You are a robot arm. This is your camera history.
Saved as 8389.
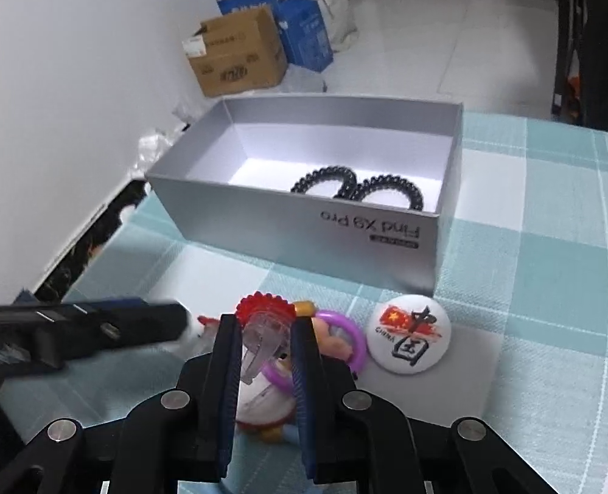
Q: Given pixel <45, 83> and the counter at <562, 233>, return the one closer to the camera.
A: The counter at <562, 233>.
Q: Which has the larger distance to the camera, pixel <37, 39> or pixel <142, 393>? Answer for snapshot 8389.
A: Pixel <37, 39>.
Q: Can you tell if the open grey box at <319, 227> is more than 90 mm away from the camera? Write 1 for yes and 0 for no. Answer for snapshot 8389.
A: 1
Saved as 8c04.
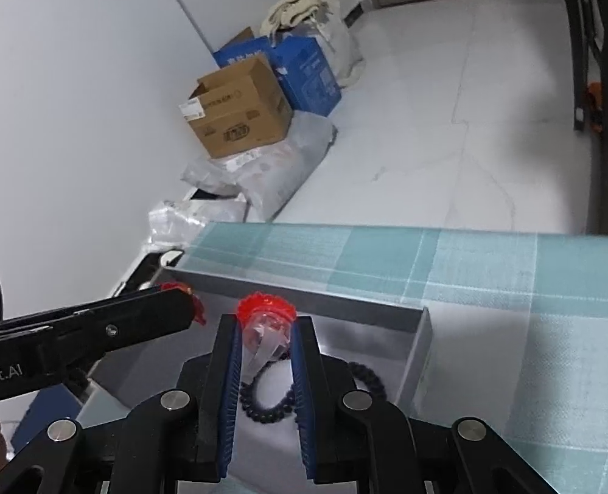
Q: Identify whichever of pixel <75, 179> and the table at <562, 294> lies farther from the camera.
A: Pixel <75, 179>.
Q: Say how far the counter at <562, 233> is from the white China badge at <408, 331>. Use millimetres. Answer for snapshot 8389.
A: 119 mm.
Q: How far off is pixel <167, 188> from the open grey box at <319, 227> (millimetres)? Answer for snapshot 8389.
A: 104 mm.
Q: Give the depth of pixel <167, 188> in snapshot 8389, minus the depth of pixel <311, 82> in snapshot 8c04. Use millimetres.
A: -976 mm.
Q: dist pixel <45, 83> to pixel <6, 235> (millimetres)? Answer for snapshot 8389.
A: 411 mm.
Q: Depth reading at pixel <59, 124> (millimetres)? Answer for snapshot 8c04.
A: 790 mm.
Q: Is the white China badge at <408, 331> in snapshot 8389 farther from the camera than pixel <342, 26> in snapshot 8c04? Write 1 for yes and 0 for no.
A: 0
